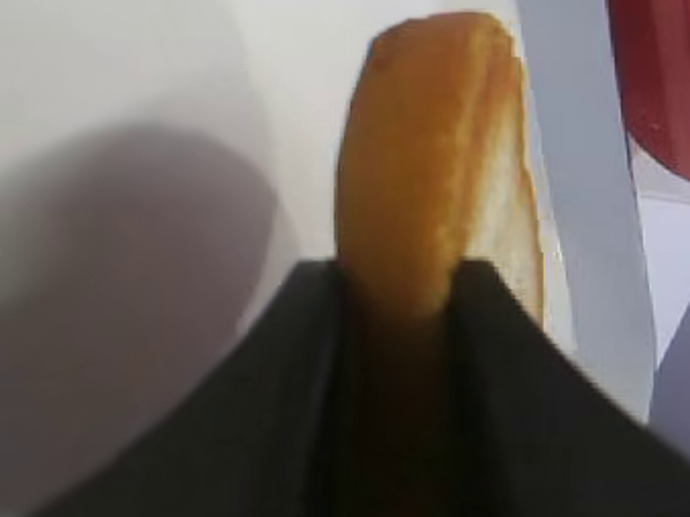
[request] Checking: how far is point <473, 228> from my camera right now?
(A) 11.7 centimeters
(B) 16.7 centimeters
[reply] (A)
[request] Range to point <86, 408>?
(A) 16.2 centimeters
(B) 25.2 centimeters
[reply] (A)
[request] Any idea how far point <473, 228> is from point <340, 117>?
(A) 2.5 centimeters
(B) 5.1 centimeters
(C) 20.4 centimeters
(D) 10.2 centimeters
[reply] (D)
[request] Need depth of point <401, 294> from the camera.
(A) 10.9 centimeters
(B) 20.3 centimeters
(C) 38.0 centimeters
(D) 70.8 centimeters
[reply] (A)
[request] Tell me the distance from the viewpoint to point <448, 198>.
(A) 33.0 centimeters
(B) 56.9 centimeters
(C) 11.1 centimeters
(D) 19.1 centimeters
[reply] (C)
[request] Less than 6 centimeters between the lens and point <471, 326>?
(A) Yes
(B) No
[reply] (B)
